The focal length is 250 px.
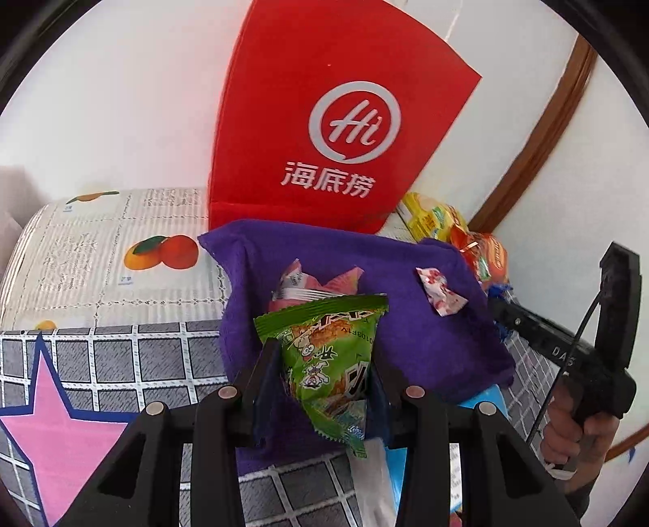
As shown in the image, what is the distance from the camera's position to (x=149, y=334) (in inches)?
6.41

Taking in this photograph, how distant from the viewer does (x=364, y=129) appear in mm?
186

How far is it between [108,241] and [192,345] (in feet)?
0.529

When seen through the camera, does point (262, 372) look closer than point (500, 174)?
Yes

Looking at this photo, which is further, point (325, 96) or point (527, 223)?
point (527, 223)

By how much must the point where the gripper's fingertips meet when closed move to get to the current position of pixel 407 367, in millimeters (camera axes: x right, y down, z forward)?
(90, 52, 102)

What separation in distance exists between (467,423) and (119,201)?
1.238 feet

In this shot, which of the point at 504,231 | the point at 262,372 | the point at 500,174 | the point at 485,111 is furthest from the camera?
the point at 504,231

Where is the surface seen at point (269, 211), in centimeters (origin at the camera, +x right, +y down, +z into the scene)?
(-5.1, -7.1, 24.2)

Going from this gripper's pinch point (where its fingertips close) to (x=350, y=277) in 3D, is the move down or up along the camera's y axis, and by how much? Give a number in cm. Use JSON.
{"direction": "up", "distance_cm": 3.8}

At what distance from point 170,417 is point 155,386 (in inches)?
4.37

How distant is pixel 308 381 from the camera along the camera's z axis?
91mm

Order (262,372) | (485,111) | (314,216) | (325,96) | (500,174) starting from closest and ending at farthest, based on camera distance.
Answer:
(262,372) → (325,96) → (314,216) → (485,111) → (500,174)

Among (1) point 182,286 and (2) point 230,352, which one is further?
(1) point 182,286

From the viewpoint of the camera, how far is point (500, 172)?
1.594 feet

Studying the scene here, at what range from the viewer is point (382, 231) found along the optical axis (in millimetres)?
382

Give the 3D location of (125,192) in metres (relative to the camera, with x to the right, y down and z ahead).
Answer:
(-0.258, -0.118, 0.240)

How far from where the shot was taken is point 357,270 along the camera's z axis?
222 millimetres

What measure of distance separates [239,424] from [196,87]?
310mm

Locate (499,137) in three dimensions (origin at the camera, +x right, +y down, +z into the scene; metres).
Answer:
(0.407, -0.326, 0.382)

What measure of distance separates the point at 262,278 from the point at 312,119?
0.147m

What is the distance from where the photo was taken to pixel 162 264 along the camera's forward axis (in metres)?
0.208

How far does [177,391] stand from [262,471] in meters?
0.084

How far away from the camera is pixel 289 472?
0.142m

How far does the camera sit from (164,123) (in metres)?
0.206

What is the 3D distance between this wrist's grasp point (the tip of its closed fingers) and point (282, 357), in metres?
0.029

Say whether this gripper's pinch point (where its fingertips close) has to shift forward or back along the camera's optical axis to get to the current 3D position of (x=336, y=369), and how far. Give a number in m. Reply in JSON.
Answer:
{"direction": "back", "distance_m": 0.038}
